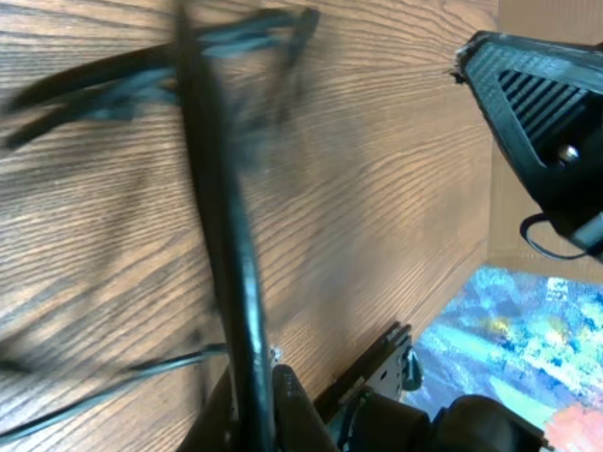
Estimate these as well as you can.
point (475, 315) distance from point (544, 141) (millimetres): 814
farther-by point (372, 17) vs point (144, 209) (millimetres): 181
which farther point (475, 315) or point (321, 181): point (475, 315)
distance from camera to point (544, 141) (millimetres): 208
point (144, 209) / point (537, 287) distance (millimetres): 815
